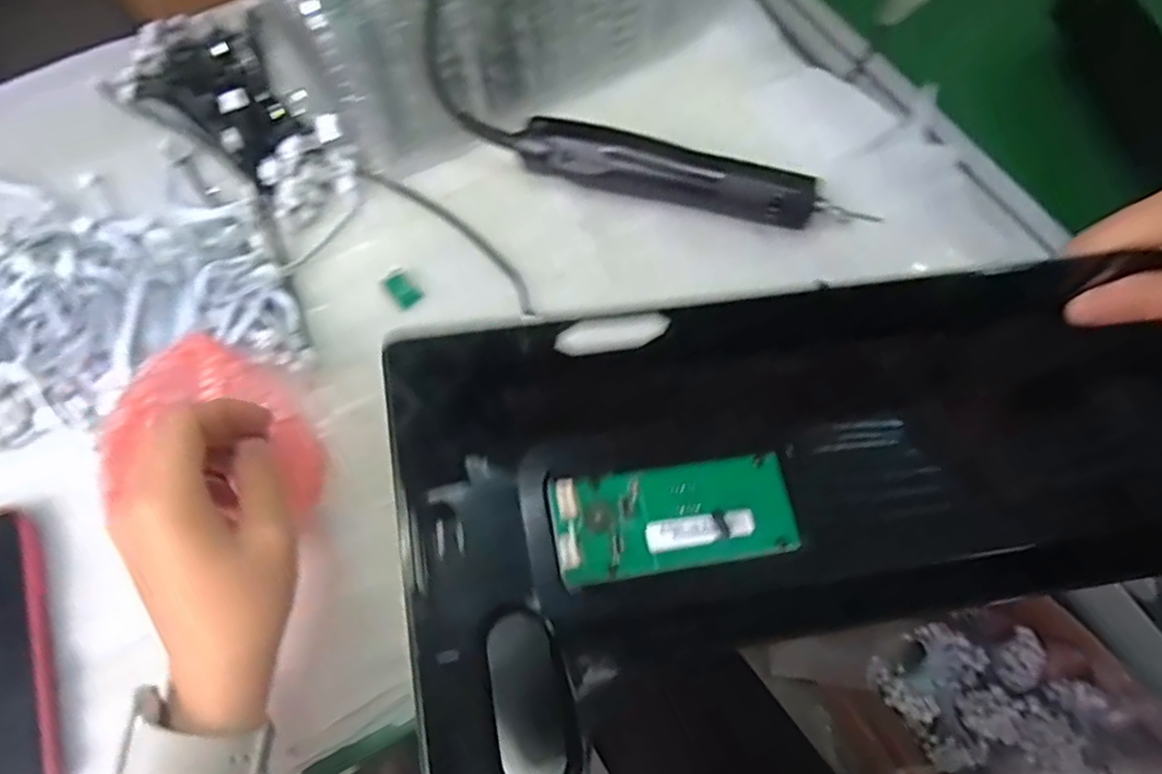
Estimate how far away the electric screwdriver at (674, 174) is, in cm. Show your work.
Edges: (515, 139), (880, 219)
True size parallel to the image plane: about 24.7 cm
Apparent size = sqrt((880 - 515)^2 + (219 - 139)^2) = 374 px
Focal length: about 680 px
Distance = focal length * true size / apparent size = 680 * 24.7 / 374 = 44.9 cm
